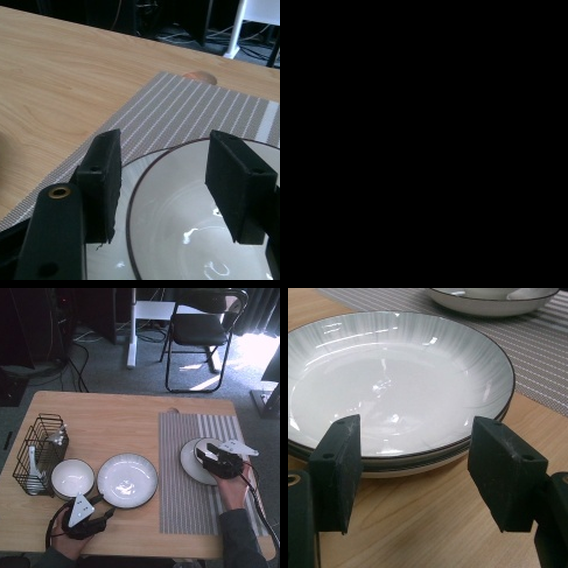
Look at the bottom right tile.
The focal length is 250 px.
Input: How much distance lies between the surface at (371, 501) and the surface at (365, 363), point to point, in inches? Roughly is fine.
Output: 5 in
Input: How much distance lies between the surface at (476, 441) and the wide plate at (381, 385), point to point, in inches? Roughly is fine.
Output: 5 in
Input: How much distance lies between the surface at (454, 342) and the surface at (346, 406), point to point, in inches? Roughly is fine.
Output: 4 in
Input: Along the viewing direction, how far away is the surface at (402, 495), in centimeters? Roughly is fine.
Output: 15 cm
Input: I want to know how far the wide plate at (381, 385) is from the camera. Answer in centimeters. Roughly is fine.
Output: 20 cm
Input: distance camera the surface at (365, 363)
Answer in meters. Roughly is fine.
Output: 0.22 m
